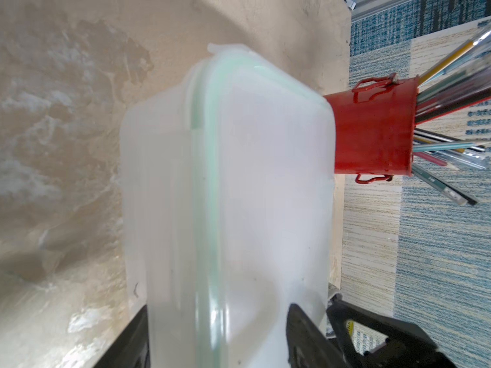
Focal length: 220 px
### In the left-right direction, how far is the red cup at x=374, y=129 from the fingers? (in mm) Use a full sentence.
The horizontal offset in the image from the tool tip to the red cup at x=374, y=129 is 146 mm to the right.

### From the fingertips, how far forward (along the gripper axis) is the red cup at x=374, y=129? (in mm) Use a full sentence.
The approach depth from the fingertips to the red cup at x=374, y=129 is about 149 mm.

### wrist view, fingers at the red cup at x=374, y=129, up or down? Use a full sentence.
To point straight at the red cup at x=374, y=129, the robot's hand shifts in its camera picture up.

